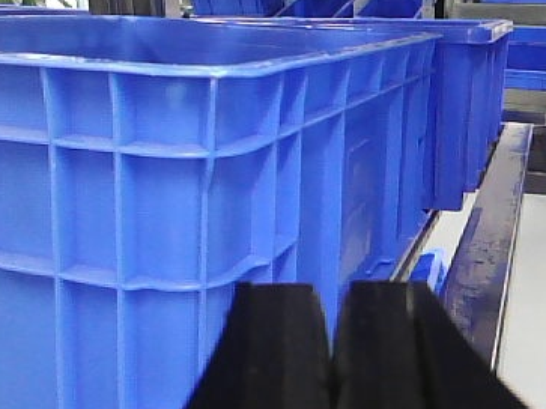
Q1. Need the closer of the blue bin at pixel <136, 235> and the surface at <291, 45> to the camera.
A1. the blue bin at pixel <136, 235>

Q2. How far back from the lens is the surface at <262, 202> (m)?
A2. 0.290 m

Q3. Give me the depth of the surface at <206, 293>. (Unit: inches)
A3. 10.8 in

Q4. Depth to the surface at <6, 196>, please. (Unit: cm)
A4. 29.7 cm

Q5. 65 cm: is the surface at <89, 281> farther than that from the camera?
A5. no

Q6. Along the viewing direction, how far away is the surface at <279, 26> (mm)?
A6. 663 mm

